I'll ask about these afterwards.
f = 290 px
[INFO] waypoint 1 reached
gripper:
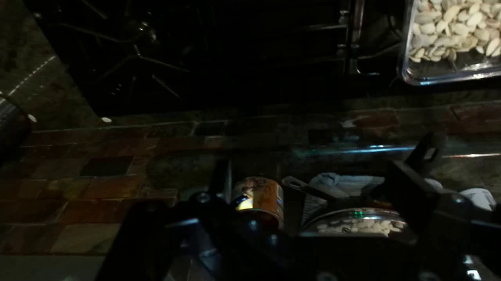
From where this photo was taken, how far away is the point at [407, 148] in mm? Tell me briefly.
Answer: Depth: 406 millimetres.
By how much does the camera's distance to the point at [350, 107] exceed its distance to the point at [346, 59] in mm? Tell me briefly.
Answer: About 112 millimetres.
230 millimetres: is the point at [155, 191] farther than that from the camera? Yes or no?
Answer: yes
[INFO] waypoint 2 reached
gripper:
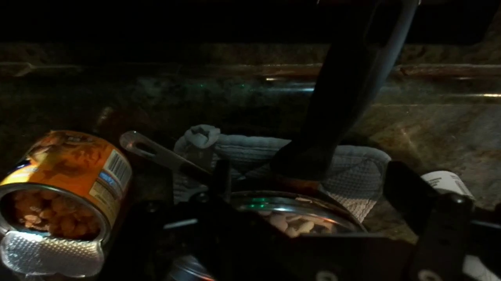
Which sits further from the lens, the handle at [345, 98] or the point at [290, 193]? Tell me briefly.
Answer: The point at [290, 193].
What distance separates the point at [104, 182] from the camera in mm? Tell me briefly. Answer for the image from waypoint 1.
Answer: I'd estimate 526 millimetres.
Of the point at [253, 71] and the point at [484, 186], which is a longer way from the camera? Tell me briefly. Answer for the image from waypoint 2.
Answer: That's the point at [253, 71].
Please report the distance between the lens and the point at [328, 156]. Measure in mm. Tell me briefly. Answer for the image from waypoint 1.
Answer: Somewhere near 415 millimetres.
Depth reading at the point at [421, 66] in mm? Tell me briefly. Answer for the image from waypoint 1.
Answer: 371 millimetres or so.
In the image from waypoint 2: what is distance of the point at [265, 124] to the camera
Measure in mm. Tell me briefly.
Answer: 238 millimetres or so.
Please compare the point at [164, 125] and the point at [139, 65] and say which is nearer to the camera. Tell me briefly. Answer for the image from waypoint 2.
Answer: Should be the point at [164, 125].
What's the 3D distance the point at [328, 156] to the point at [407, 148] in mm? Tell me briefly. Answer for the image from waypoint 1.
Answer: Just about 111 millimetres.
